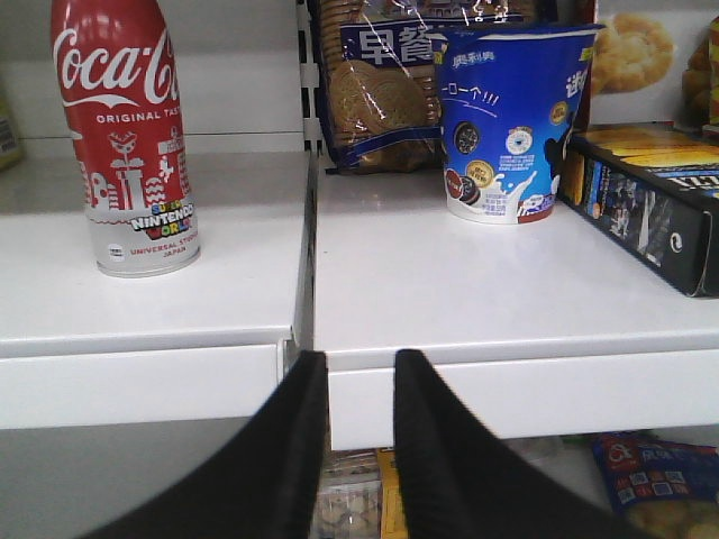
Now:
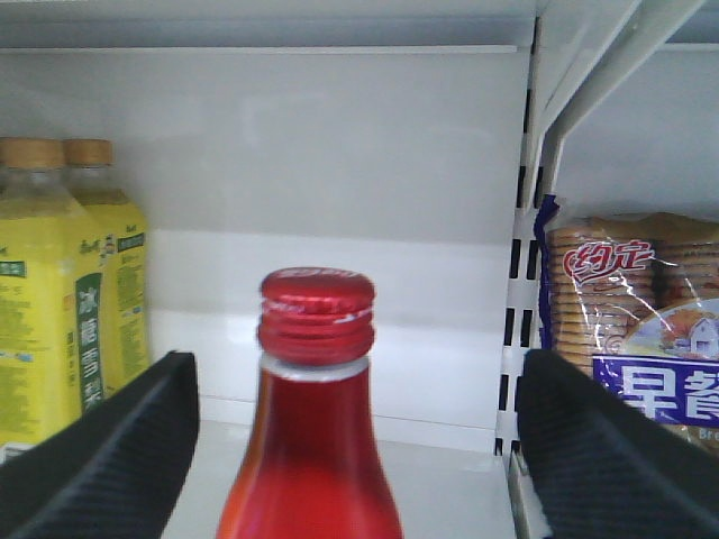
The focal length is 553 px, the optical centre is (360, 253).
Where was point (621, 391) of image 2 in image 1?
[360, 48]
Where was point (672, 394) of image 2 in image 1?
[392, 47]
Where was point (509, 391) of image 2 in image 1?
[310, 101]
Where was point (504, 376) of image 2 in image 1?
[305, 89]
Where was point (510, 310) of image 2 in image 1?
[301, 32]
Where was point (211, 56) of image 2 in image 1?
out of view
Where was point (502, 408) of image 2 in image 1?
[306, 115]
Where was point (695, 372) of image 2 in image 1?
[405, 28]
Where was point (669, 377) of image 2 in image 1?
[389, 35]
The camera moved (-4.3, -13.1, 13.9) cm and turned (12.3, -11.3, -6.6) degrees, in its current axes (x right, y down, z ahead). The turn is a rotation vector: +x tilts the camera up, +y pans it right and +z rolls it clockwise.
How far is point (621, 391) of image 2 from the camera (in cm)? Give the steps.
In image 1: (360, 48)
Lens distortion: small
Corrected for the turn = (360, 48) rotated by (-12.3, 11.3, 6.6) degrees = (484, 179)
Shift in y = 179 - 391 = -212 px
Pixels from centre = 179 - 253 = -74 px
Depth = (focal length * move down - pixels from centre * move ahead) / shift = (553 * (-13.1) - (-74) * 13.9) / (-212) = (-7244.3 - (-1028.6)) / (-212) = -6215.7 / (-212) = 29.3 cm
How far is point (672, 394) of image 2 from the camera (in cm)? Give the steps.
In image 1: (392, 47)
Lens distortion: small
Corrected for the turn = (392, 47) rotated by (-12.3, 11.3, 6.6) degrees = (516, 181)
Shift in y = 181 - 394 = -213 px
Pixels from centre = 181 - 253 = -72 px
Depth = (focal length * move down - pixels from centre * move ahead) / shift = (553 * (-13.1) - (-72) * 13.9) / (-213) = (-7244.3 - (-1000.8)) / (-213) = -6243.5 / (-213) = 29.3 cm
